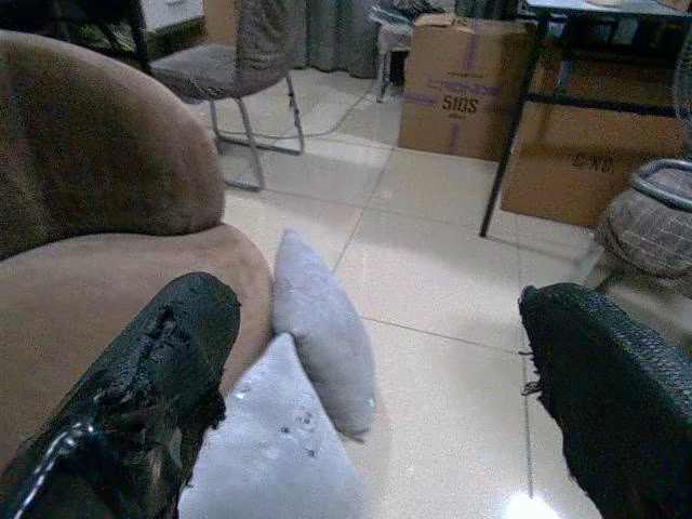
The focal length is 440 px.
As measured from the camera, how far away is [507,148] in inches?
52.57

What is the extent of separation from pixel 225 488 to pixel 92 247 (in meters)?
0.52

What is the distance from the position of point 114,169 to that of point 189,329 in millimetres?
806

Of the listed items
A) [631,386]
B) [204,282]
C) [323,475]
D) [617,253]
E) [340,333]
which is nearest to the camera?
[631,386]

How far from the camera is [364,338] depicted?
85.7 centimetres

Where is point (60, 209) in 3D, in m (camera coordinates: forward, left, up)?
(0.803, 0.517, 0.087)

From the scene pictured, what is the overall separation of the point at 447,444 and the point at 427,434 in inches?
1.73

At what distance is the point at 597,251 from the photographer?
99.3 cm

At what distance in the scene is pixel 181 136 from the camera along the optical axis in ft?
2.52

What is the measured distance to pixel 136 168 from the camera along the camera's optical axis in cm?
76.6

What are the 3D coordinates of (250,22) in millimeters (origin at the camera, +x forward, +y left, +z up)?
(1375, 295, 734)

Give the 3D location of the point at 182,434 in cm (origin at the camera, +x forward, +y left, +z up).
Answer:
(6.9, 2.5, -2.8)

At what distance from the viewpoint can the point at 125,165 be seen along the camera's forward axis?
766 millimetres

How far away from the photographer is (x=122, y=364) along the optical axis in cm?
6.3

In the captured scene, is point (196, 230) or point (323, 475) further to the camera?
point (196, 230)

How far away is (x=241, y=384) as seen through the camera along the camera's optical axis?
1.917 feet

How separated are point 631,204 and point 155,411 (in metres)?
1.07

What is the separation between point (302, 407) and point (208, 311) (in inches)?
21.45

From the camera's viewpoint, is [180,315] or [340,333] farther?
[340,333]

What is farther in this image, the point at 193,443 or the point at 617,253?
the point at 617,253

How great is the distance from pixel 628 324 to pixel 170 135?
0.80 meters

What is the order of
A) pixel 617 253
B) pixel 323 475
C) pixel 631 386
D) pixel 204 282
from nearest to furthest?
pixel 631 386 → pixel 204 282 → pixel 323 475 → pixel 617 253

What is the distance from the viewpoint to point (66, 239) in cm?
82.7
